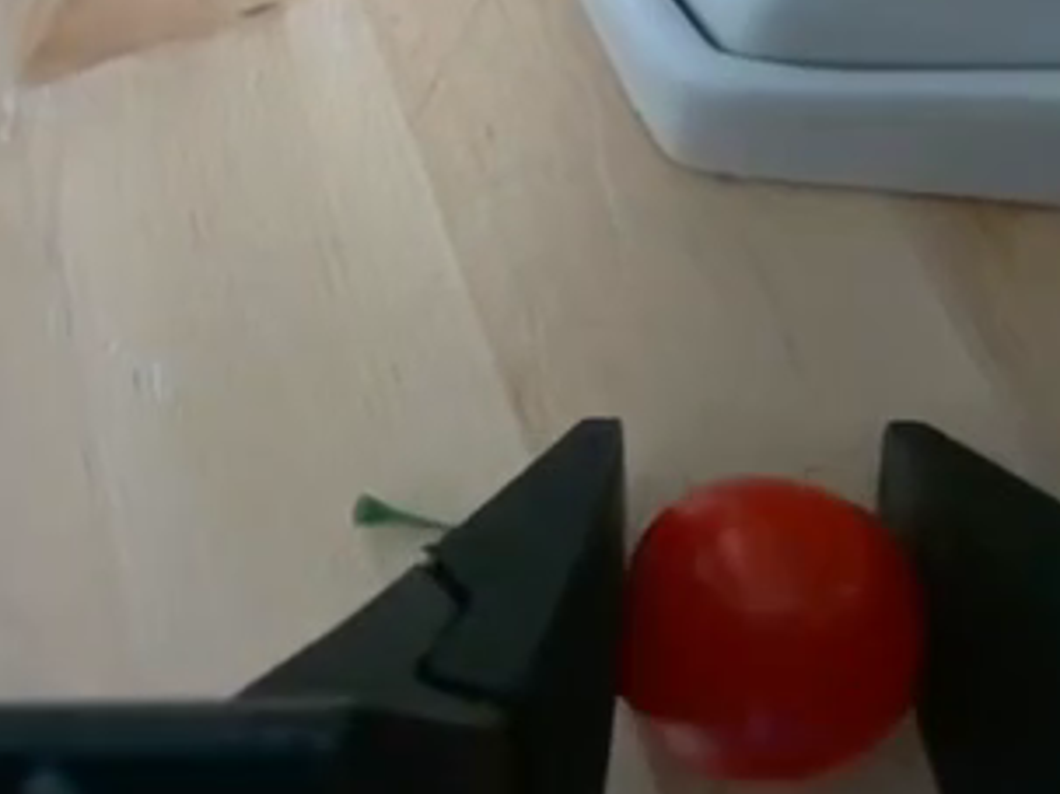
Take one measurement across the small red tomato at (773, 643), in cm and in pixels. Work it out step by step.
True size ≈ 2.4 cm
Opposite edges: (773, 477), (773, 781)
Size in pixels = 781 - 477 = 304 px
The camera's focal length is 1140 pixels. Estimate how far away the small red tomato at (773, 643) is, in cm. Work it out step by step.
Distance from the camera = focal length · true size / size in pixels = 1140 · 2.4 / 304 = 9.0 cm
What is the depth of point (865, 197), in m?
0.128
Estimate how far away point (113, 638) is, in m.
0.111
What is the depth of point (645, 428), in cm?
11.8
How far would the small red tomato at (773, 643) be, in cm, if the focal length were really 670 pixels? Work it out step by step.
Distance from the camera = focal length · true size / size in pixels = 670 · 2.4 / 304 = 5.3 cm
